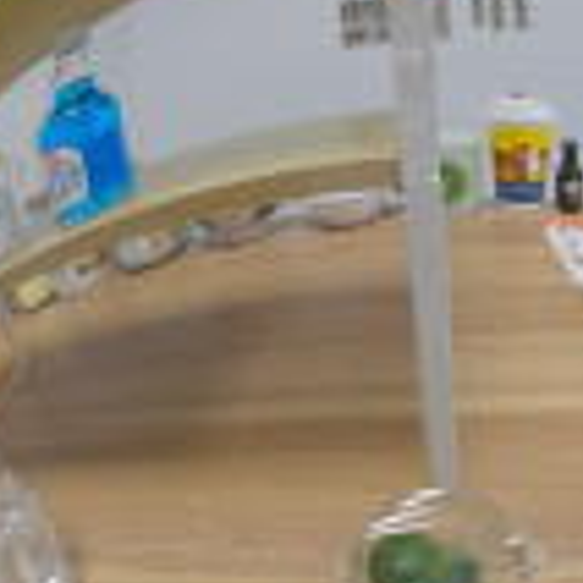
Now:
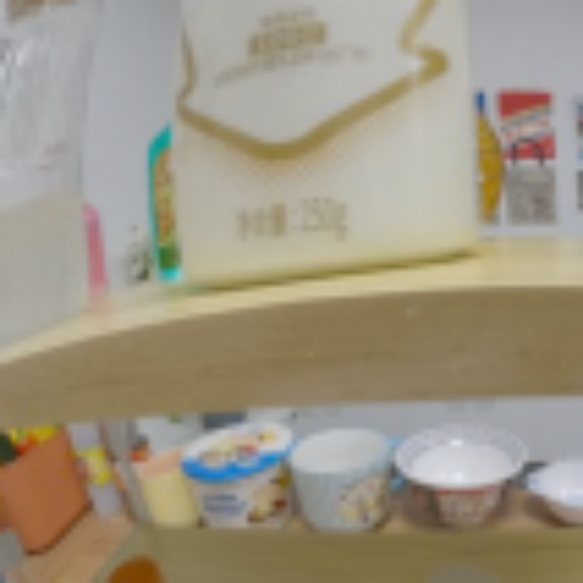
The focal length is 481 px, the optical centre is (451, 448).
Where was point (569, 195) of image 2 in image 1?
[463, 12]
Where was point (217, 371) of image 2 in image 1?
moved
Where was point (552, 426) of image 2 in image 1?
hidden
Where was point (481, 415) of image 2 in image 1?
hidden
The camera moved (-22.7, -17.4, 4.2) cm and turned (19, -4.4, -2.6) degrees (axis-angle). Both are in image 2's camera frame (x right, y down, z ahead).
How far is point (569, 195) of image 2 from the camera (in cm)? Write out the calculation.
Match in image 1: (463, 12)
Lens distortion: too large to triangulate
Depth ≈ 160.7 cm
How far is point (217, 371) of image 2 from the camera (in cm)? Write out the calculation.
Match in image 1: it moved, so can't triangulate
Depth ≈ 4.5 cm
